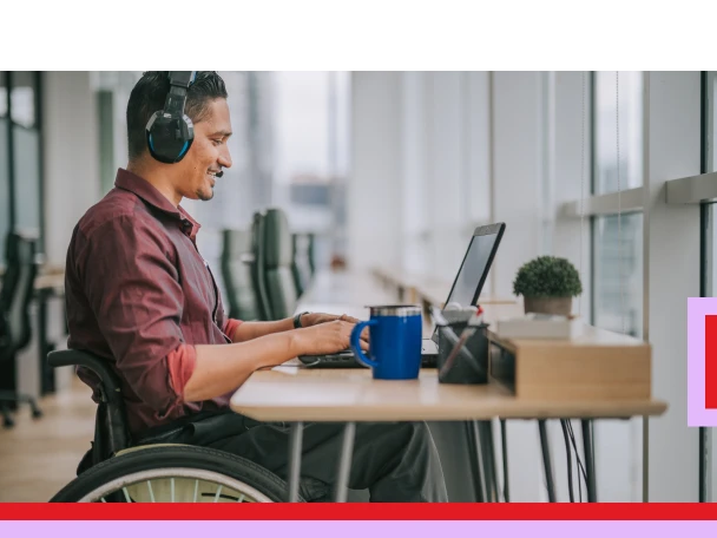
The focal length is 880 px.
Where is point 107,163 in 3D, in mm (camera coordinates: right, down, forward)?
(-2370, -999, 8373)

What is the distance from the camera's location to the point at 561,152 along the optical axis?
2705 millimetres

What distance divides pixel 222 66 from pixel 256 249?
1.69 metres

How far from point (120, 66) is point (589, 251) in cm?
141

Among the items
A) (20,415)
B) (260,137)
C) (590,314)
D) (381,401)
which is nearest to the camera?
(381,401)

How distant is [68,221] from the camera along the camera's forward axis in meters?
7.54

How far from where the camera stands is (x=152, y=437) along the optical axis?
1565mm

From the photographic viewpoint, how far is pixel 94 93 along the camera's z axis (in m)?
8.15

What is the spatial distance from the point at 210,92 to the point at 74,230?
40 cm

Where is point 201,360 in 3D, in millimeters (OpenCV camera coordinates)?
(-262, 152, 1467)

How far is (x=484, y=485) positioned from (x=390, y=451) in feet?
1.93

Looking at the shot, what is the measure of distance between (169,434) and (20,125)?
5806mm

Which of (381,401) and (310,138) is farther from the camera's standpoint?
(310,138)

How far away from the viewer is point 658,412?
1.22 meters

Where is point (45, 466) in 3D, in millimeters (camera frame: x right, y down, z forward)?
(-1305, 824, 3698)

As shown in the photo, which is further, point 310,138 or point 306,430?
point 310,138

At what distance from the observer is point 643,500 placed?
68.6 inches

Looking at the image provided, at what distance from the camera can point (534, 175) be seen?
3.02 metres

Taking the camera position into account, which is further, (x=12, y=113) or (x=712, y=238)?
(x=12, y=113)

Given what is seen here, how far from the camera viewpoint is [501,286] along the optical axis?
313 centimetres

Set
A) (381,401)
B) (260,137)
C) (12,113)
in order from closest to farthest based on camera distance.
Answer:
(381,401), (12,113), (260,137)

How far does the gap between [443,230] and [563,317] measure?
12.8 feet

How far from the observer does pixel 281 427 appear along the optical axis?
5.43 ft
